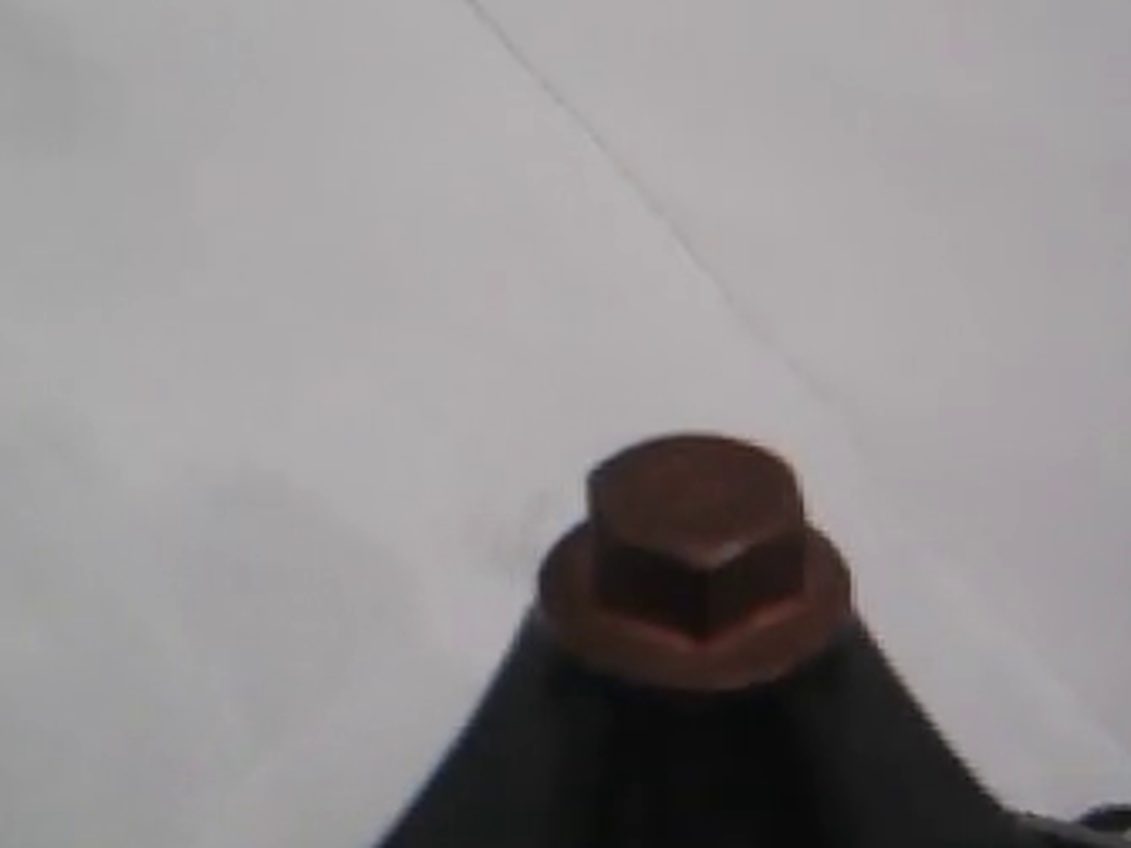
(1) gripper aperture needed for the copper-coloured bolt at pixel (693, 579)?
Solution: I'd estimate 0.8 inches.
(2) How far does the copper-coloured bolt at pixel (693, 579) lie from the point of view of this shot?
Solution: 3.9 inches from the camera.
